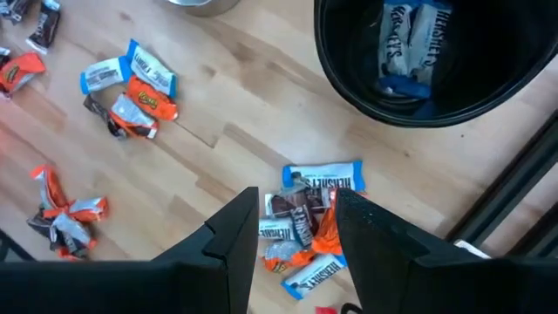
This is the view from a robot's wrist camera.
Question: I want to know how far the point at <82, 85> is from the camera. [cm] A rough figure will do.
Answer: 40

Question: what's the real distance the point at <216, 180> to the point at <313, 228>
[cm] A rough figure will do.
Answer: 14

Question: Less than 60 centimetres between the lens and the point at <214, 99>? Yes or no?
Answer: Yes

